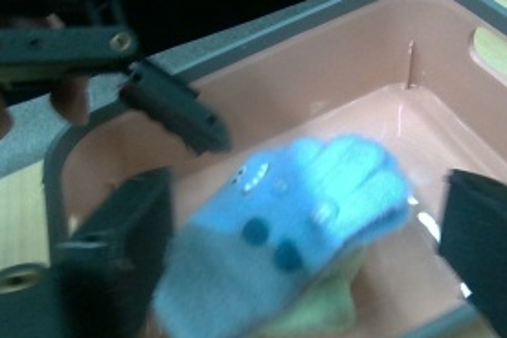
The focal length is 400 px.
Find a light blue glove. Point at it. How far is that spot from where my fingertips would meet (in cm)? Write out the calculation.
Where the fingertips would meet: at (299, 201), depth ≈ 11.2 cm
Light blue glove: at (313, 199), depth ≈ 19.1 cm
Ahead = object depth − fingertip depth = 19.1 − 11.2 = 7.9 cm
Right of the fingertips ≈ 1.3 cm
Down from the fingertips ≈ 0.4 cm
Straight-line distance = √(ahead² + right² + down²) = √(7.9² + 1.3² + 0.4²) = 8.0 cm
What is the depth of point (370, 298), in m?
0.229
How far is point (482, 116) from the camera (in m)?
0.262
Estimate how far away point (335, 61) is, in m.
0.280
